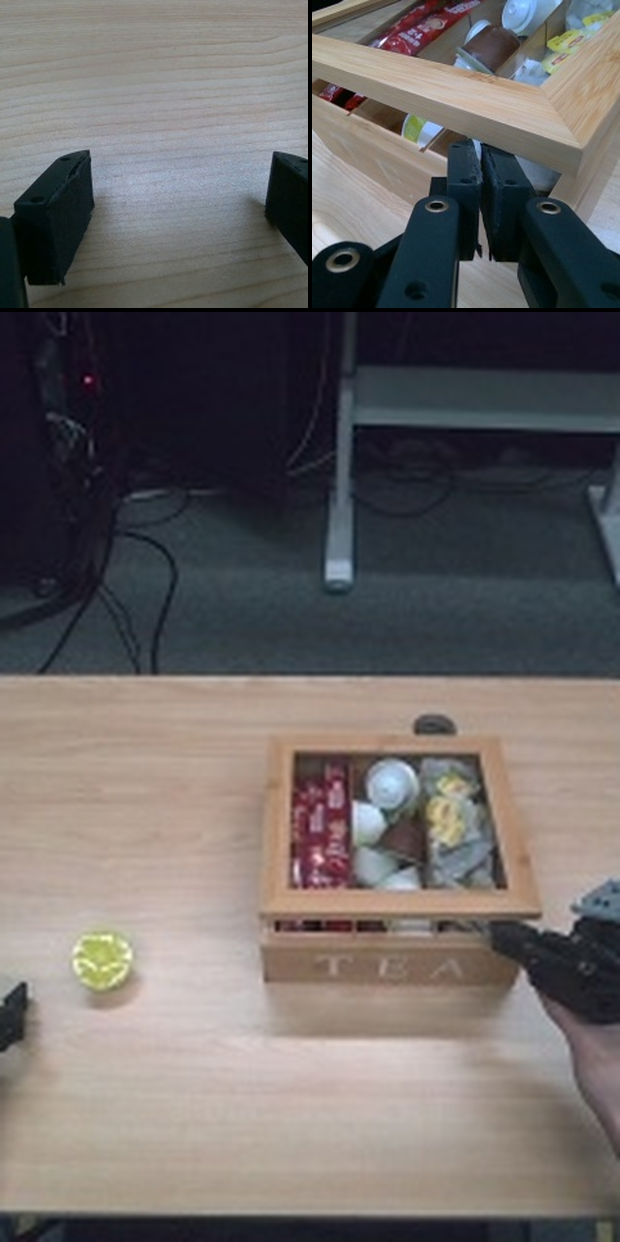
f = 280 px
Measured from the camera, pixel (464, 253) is 0.082m away.
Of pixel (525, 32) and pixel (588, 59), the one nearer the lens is pixel (588, 59).
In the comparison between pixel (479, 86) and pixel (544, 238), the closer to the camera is pixel (544, 238).
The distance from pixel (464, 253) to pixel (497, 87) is 0.060m.
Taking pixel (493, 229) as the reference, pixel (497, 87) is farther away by 0.026m.
